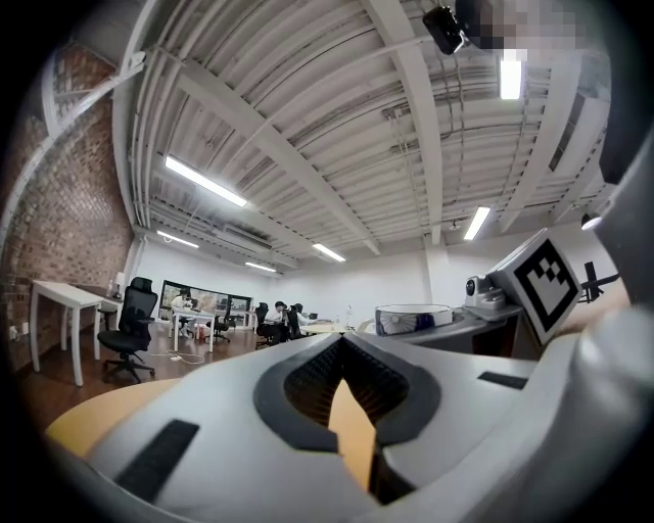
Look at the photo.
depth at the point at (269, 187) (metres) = 2.26
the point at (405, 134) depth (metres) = 1.38
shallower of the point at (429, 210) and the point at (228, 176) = point at (228, 176)
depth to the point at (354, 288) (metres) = 4.20
